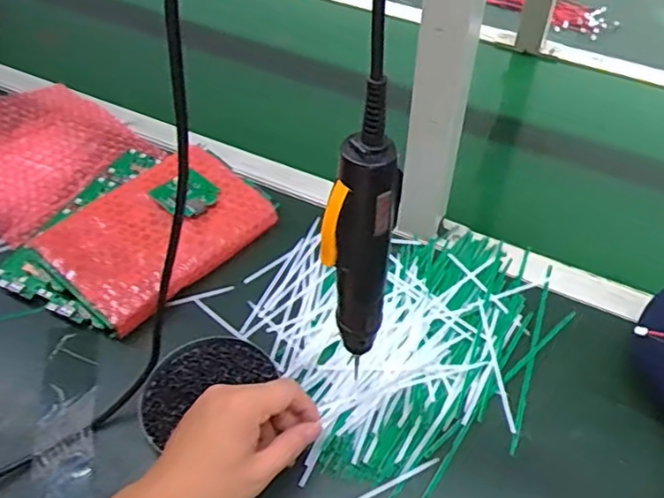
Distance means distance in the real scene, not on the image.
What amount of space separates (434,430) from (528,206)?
0.741 meters

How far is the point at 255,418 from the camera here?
0.428 metres

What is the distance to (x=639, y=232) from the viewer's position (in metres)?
1.057

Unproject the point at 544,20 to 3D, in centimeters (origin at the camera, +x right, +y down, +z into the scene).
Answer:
(30.9, -33.2, 85.8)

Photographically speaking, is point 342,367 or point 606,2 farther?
point 606,2

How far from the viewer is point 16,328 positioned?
613mm

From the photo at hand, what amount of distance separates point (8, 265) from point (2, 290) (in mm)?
32

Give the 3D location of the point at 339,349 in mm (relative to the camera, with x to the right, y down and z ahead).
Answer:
(7, 91, 543)

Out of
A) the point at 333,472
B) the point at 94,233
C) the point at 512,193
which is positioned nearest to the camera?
the point at 333,472

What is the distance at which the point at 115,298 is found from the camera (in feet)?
1.872

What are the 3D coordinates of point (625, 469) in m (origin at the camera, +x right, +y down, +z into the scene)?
(0.248, 0.186, 0.496)

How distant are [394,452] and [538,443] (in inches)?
4.85

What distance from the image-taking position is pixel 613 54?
89.9cm

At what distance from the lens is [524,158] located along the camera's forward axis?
3.543 feet

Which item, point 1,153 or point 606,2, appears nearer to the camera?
point 1,153

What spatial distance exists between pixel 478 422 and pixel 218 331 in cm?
24.9

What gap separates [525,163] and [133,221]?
2.398 feet

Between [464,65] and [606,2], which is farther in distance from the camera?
[606,2]

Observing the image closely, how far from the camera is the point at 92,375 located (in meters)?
0.561

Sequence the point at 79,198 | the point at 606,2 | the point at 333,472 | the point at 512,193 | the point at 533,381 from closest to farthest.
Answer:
the point at 333,472 < the point at 533,381 < the point at 79,198 < the point at 606,2 < the point at 512,193

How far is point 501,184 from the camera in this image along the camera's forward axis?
3.755 feet

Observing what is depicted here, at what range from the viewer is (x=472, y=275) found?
602mm

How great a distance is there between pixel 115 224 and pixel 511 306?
40.7 cm
